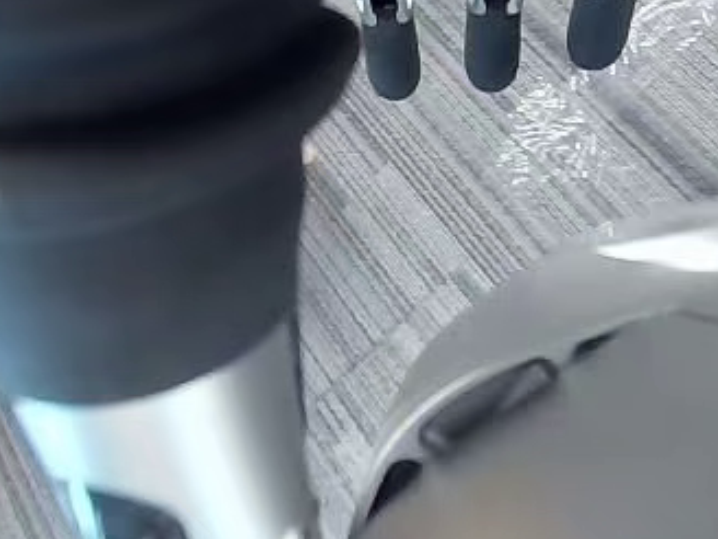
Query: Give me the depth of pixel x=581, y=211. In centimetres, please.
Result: 56.7 centimetres
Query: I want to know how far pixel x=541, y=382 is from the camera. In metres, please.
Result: 0.160 metres
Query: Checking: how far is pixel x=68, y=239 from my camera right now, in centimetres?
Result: 6.2 centimetres
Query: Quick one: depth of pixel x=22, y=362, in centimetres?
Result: 8.1 centimetres
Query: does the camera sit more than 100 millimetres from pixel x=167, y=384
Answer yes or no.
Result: no
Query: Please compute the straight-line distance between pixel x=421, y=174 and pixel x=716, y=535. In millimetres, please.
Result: 572 millimetres
